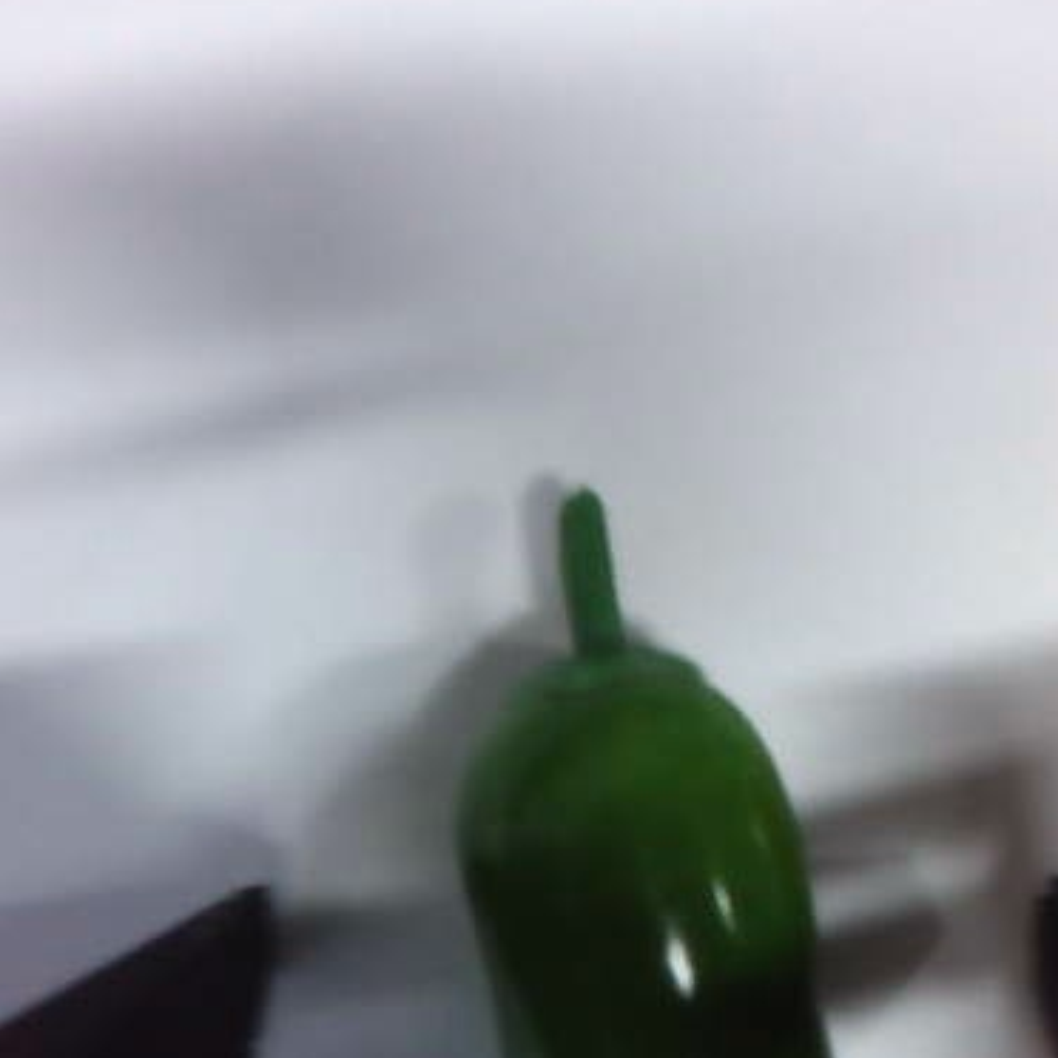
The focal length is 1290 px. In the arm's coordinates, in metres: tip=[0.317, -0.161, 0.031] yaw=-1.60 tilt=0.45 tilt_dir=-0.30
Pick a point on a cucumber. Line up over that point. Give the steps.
Cucumber: pixel (664, 1008)
Going straight down, the gripper lands at: (654, 928)
Gap right in the picture ≈ -0.003 m
Gap up in the picture ≈ -0.004 m
Picture right, in the arm's axes = (cos(yaw), sin(yaw)) = (cos(-1.60), sin(-1.60)) = (-0.029, -1.000)
Picture up, in the arm's axes = (-sin(yaw), cos(yaw)) = (1.000, -0.029)
Move = gap right × picture right + gap up × picture up = -0.003 × (-0.029, -1.000) + (-0.004) × (1.000, -0.029) = (-0.004, 0.003) m
New position = tip + move = (0.317, -0.161) + (-0.004, 0.003) = (0.313, -0.158) m
Length of the move = √((-0.004)² + 0.003²) = 0.005 m
Lined up before the move (within 0.02 m)? 0.005 < 0.02, so yes
